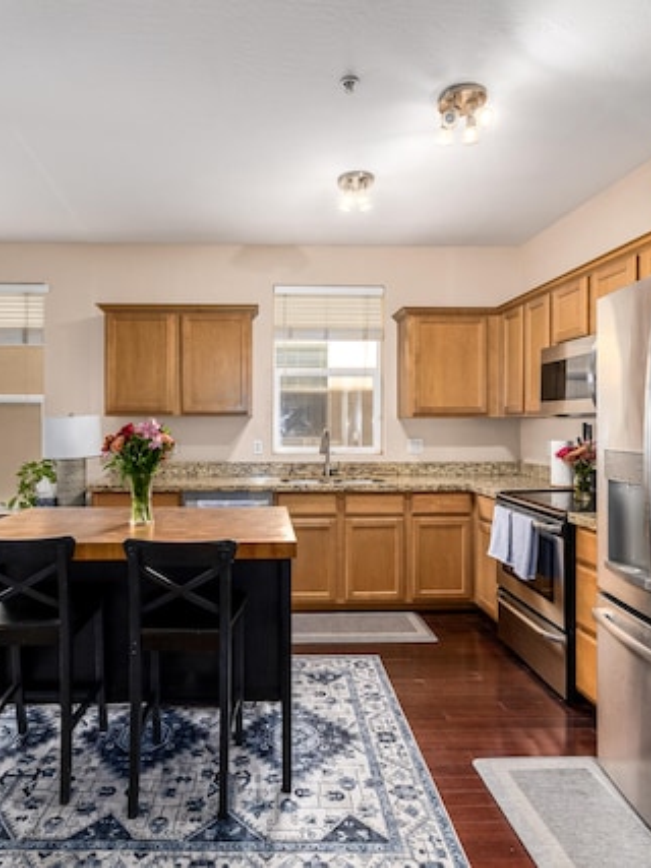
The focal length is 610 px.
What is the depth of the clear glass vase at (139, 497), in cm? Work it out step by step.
Opposite edges: (140, 474), (140, 527)
True span ≈ 23.0 cm
Span in the image = 527 - 474 = 53 px
Distance from the camera = focal length · true span / span in the image = 610 · 23.0 / 53 = 264.7 cm
